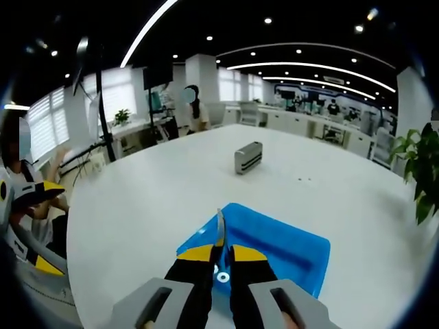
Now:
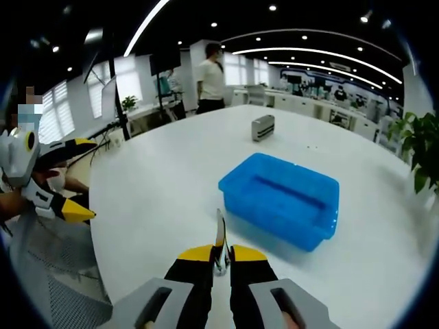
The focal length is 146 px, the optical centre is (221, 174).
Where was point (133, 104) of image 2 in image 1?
[126, 118]
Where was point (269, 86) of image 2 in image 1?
[262, 102]
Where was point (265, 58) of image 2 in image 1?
[260, 73]
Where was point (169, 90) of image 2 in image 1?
[160, 106]
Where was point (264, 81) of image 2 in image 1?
[258, 97]
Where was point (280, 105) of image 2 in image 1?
[272, 123]
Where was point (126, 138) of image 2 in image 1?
[111, 160]
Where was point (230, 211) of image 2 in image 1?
hidden
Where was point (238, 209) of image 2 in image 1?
hidden
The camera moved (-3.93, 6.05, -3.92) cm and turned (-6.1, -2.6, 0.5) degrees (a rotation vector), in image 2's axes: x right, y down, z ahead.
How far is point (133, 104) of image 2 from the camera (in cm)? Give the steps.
In image 1: (126, 118)
Lens distortion: too large to triangulate
Estimated depth ≈ 234.5 cm
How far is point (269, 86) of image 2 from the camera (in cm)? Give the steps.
In image 1: (262, 102)
Lens distortion: too large to triangulate
Estimated depth ≈ 491.7 cm
